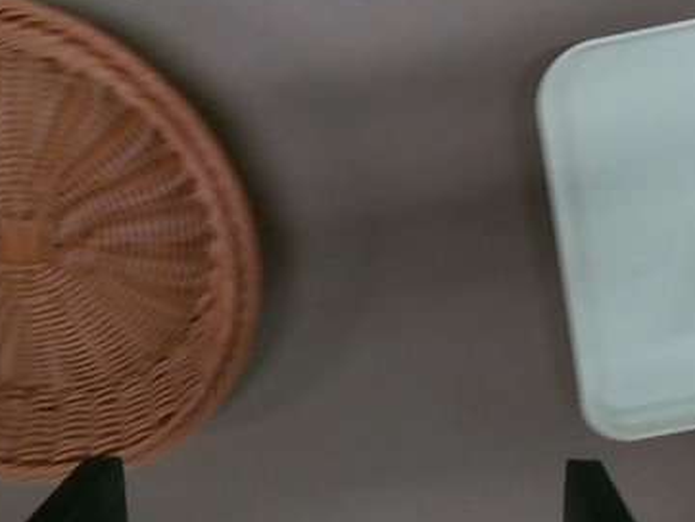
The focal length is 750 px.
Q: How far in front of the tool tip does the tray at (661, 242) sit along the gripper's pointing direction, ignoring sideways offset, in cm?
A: 29.7 cm
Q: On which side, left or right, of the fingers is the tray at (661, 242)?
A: right
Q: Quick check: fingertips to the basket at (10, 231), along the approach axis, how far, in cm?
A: 28.5 cm
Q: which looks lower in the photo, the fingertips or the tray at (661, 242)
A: the fingertips
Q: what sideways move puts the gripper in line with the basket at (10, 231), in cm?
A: left by 22.3 cm
